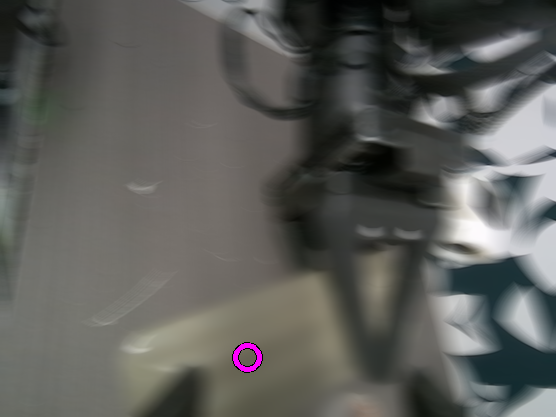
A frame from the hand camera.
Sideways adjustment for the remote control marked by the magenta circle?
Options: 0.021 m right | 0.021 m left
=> 0.021 m left
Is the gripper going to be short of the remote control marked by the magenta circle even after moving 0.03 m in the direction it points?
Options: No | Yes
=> No
